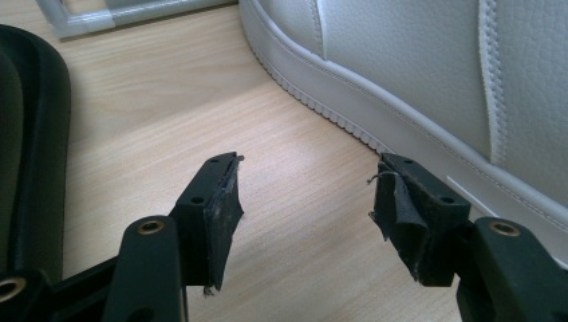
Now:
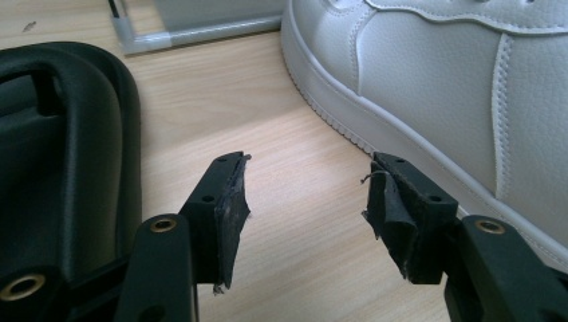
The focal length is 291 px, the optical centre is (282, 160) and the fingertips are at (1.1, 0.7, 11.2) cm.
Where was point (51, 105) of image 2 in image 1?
out of view
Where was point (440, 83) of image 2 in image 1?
[415, 32]
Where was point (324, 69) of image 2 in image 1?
[285, 34]
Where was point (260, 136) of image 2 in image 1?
[218, 117]
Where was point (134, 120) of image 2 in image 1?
[61, 108]
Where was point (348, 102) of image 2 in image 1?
[314, 69]
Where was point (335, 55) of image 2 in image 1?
[295, 16]
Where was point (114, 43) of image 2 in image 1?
[46, 27]
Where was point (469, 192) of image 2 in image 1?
[459, 159]
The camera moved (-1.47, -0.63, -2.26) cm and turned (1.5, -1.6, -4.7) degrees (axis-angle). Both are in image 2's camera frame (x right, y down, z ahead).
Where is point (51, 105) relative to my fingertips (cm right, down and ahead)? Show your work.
Match in image 1: out of view, so can't triangulate
Depth ≈ 15.6 cm
Right of the camera = (x − centre x) × depth ÷ focal length = (51 − 282) × 15.6 ÷ 291 = -12.4 cm
Down from the camera = (y − centre y) × depth ÷ focal length = (105 − 160) × 15.6 ÷ 291 = -2.9 cm
From the fingertips = (right, down, depth) − fingertips = (-12.4, -2.9, 15.6) − (1.1, 0.7, 11.2) = (-13.5, -3.6, 4.4) cm
Between the fingers? no
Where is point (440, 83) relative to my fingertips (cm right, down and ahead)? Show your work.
Match in image 1: (415, 32)
Lens distortion: small
Corrected for the turn = (415, 32) rotated by (-1.5, 1.6, 4.7) degrees = (433, 51)
Parallax in y = 51 − 83 = -32 px
Pixels from centre = 51 − 160 = -109 px
Depth = (focal length × move down − pixels from centre × move ahead) ÷ parallax = (291 × (-0.63) − (-109) × (-2.26)) ÷ (-32) = (-183.33 − 246.34) ÷ (-32) = -429.67 ÷ (-32) = 13.4 cm
Right of the camera = (x − centre x) × depth ÷ focal length = (440 − 282) × 13.4 ÷ 291 = 7.3 cm
Down from the camera = (y − centre y) × depth ÷ focal length = (83 − 160) × 13.4 ÷ 291 = -3.5 cm
From the fingertips = (right, down, depth) − fingertips = (7.3, -3.5, 13.4) − (1.1, 0.7, 11.2) = (6.2, -4.2, 2.2) cm
Between the fingers? no
